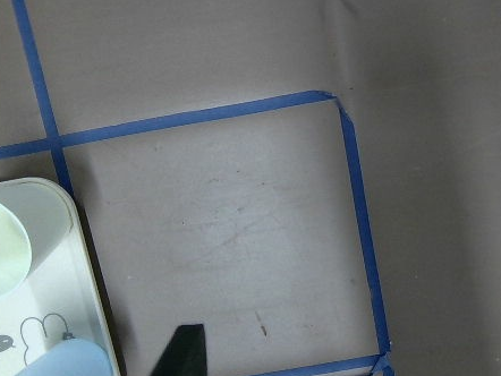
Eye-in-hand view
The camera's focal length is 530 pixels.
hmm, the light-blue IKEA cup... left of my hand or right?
left
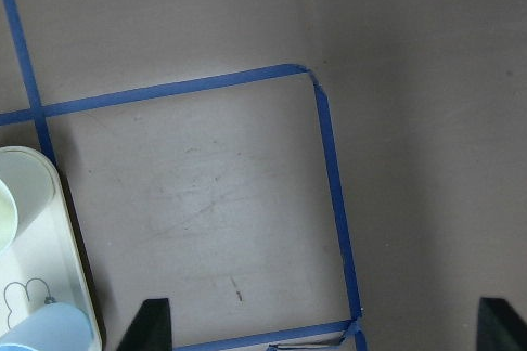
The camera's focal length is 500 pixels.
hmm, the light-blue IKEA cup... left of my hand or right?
left
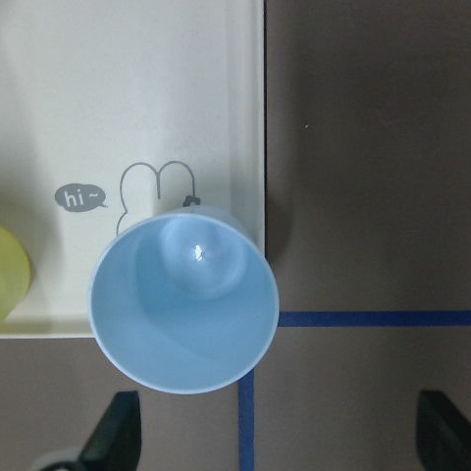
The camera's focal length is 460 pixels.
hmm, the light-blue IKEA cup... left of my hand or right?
left
